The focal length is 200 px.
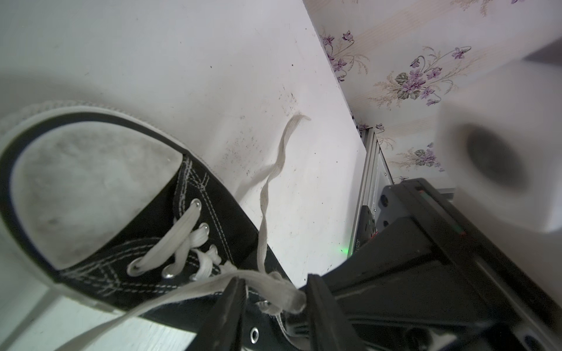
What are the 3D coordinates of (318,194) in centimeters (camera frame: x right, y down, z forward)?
(6.2, 3.0, 29.7)

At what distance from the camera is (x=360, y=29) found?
15.48 inches

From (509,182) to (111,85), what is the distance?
0.20 meters

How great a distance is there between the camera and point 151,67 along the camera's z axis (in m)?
0.14

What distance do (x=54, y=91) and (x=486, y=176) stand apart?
20.1 centimetres

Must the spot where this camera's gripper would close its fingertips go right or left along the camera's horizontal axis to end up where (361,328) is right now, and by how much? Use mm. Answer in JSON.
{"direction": "right", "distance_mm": 43}

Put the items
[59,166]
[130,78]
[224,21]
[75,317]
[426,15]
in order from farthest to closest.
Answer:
1. [426,15]
2. [224,21]
3. [130,78]
4. [75,317]
5. [59,166]

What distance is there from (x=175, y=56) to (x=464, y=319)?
0.714 ft

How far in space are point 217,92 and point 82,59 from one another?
0.283ft

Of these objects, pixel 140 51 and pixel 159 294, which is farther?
pixel 140 51

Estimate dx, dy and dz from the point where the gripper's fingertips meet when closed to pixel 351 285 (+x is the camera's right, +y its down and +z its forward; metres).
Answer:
(0.037, 0.002, 0.003)

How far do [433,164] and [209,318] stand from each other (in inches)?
26.93

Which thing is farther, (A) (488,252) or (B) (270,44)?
(B) (270,44)

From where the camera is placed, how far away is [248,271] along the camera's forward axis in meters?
0.10

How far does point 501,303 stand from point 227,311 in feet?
0.35

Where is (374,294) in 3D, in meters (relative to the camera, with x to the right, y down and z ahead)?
(0.046, 0.053, 0.092)

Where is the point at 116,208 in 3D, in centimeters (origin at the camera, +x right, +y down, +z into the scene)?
(-7.1, 1.5, 8.7)

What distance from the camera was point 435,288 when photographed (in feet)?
0.28

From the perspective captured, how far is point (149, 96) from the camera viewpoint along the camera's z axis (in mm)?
135

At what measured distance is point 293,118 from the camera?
26.2 centimetres

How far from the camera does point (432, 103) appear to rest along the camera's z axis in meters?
0.45

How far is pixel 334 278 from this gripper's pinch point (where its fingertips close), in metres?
0.03

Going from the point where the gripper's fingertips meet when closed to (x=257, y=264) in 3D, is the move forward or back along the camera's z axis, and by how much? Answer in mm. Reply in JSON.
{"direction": "forward", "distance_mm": 62}

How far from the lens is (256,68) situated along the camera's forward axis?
21.7cm

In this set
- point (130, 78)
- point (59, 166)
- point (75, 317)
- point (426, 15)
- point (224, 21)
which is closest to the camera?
point (59, 166)

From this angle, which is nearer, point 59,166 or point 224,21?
point 59,166

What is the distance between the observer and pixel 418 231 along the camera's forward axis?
0.11 metres
